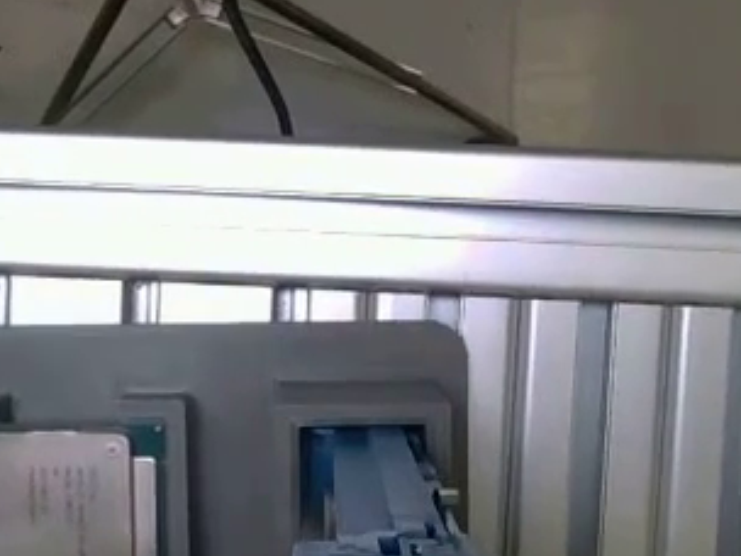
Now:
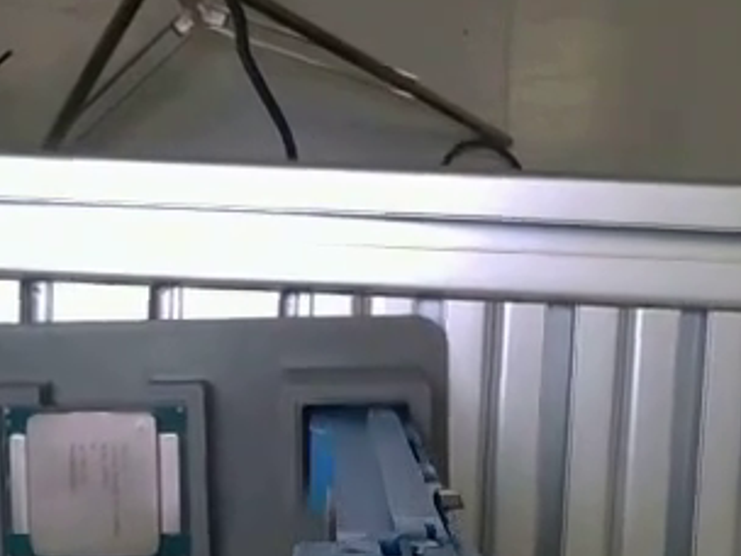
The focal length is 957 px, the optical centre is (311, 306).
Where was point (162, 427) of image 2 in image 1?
[136, 450]
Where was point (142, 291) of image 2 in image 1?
[114, 287]
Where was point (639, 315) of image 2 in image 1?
[686, 314]
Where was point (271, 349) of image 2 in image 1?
[263, 359]
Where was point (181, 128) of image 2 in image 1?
[175, 125]
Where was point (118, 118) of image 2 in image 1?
[109, 114]
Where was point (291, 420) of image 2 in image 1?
[286, 444]
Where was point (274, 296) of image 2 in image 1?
[265, 293]
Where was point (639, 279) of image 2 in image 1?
[675, 271]
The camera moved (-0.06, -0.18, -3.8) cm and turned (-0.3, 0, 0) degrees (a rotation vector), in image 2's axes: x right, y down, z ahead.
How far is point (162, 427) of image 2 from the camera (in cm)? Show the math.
Match in image 1: (136, 450)
Lens distortion: small
Without the rotation = (136, 450) rotated by (0.3, 0, 0) degrees = (136, 445)
Shift in x = 136 - 162 = -26 px
Pixels from centre = 136 - 311 = -175 px
Depth = (focal length * move right - pixels from centre * move ahead) / shift = (957 * (-0.06) - (-175) * (-3.8)) / (-26) = (-57.42 - 665) / (-26) = -722.42 / (-26) = 27.8 cm
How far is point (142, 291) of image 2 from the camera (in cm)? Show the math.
Match in image 1: (114, 287)
Lens distortion: small
Without the rotation = (114, 287) rotated by (0.3, 0, 0) degrees = (114, 282)
Shift in x = 114 - 142 = -28 px
Pixels from centre = 114 - 311 = -197 px
Depth = (focal length * move right - pixels from centre * move ahead) / shift = (957 * (-0.06) - (-197) * (-3.8)) / (-28) = (-57.42 - 748.6) / (-28) = -806.02 / (-28) = 28.8 cm
